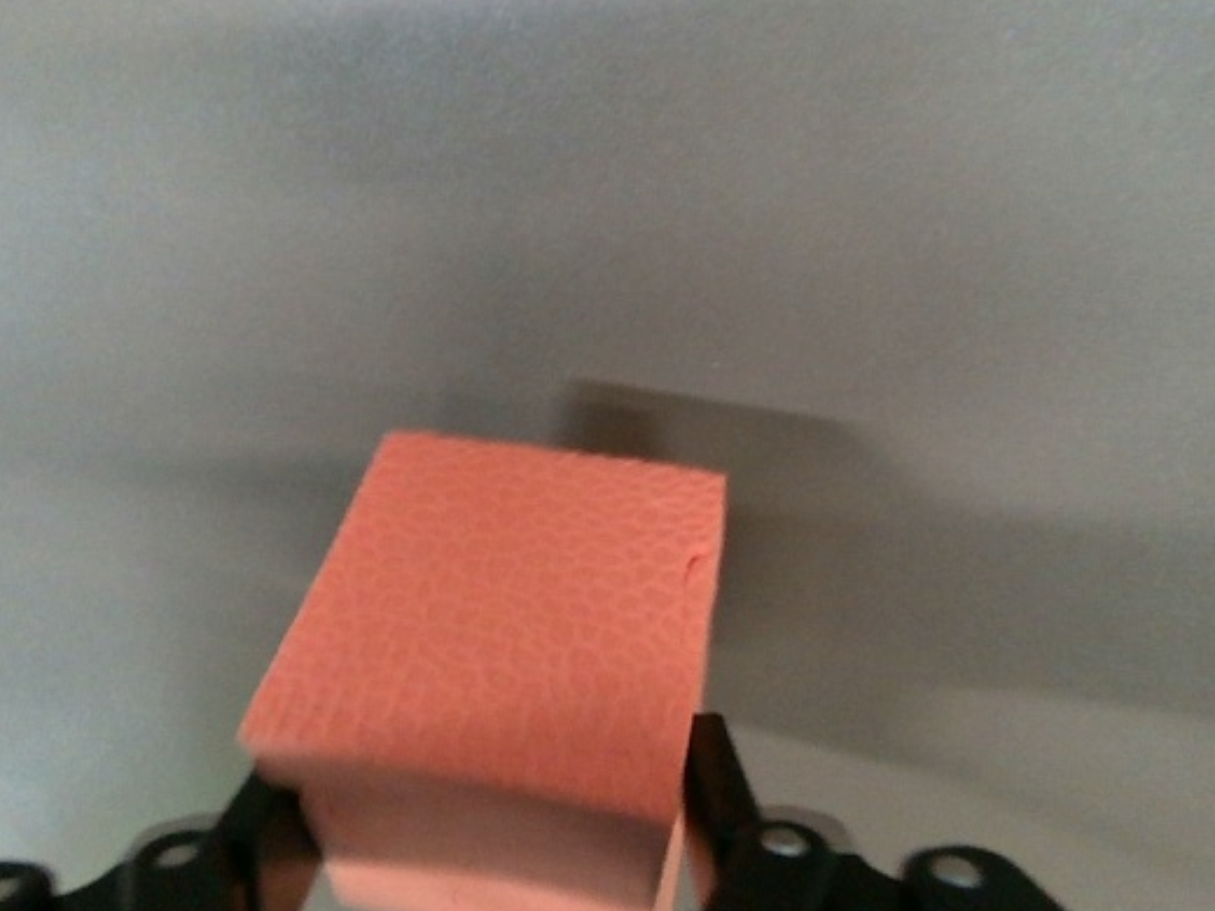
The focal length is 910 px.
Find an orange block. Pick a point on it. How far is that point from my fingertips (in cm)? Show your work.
Where the fingertips would meet: at (504, 753), depth ≈ 16.4 cm
Orange block: at (477, 699), depth ≈ 12.8 cm
Forward = object depth - fingertip depth = 12.8 - 16.4 = -3.6 cm
Right of the fingertips ≈ -0.1 cm
Down from the fingertips ≈ -2.1 cm
Distance = sqrt(forward^2 + right^2 + down^2) = sqrt((-3.6)^2 + (-0.1)^2 + (-2.1)^2) = 4.2 cm
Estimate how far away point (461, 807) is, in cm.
12.6
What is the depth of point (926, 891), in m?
0.10
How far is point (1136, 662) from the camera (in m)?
0.18
